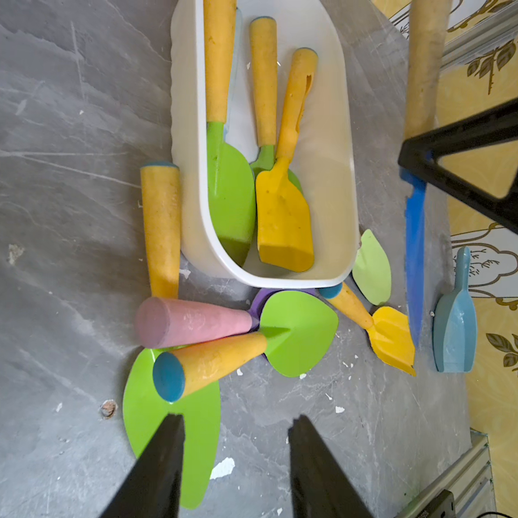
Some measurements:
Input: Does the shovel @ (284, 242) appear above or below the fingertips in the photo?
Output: above
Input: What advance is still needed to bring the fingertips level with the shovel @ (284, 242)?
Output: 19.1 cm
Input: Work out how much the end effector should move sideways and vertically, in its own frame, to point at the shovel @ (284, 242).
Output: 5.1 cm to the right and 2.1 cm down
